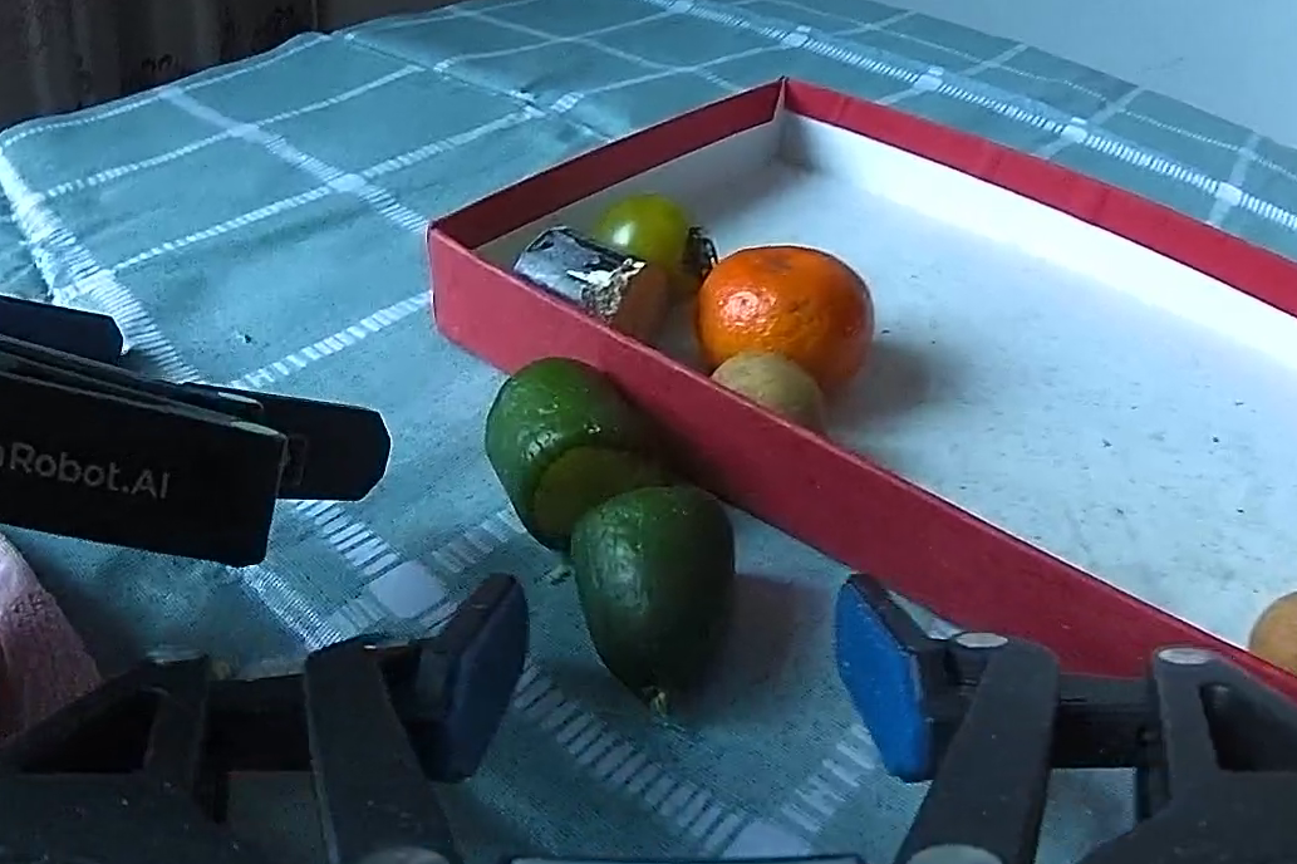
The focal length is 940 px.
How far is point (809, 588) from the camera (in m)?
0.194
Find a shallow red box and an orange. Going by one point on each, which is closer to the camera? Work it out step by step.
Shallow red box: pixel (1070, 330), depth ≈ 28.4 cm
Orange: pixel (785, 302), depth ≈ 22.6 cm
Compare the depths: 22.6 < 28.4
Closer: orange
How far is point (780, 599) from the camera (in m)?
0.192
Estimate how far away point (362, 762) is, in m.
0.069
